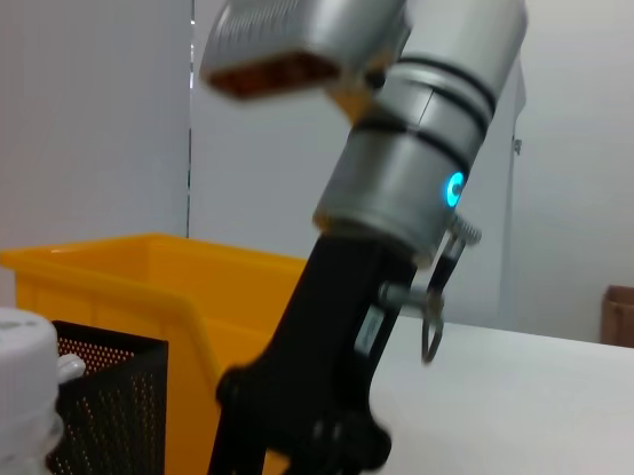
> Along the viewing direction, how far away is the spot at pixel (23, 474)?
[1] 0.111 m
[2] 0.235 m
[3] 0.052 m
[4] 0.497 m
1
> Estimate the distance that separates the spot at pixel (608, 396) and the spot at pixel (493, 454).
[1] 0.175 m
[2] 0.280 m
1
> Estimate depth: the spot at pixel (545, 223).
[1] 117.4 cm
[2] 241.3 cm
2
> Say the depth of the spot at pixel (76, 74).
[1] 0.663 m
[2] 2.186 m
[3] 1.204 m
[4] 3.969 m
1
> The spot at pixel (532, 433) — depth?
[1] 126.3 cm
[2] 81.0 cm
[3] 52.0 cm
3
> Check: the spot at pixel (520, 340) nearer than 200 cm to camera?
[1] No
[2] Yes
2
